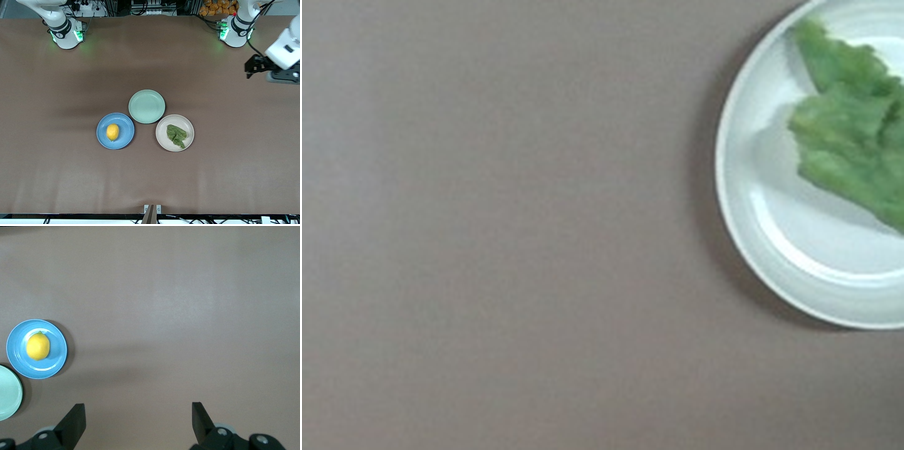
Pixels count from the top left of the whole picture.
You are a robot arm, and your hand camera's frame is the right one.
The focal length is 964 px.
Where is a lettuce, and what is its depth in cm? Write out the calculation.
Location: (873, 134)
Opposite edges: (831, 193), (898, 75)
Apparent span = sqrt((898 - 831)^2 + (193 - 75)^2) = 136 px
Real span ≈ 8.0 cm
Depth = focal length * real span / apparent span = 964 * 8.0 / 136 = 56.7 cm
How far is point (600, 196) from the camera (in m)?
0.579
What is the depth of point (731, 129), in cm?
54.9
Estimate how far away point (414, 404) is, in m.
0.605
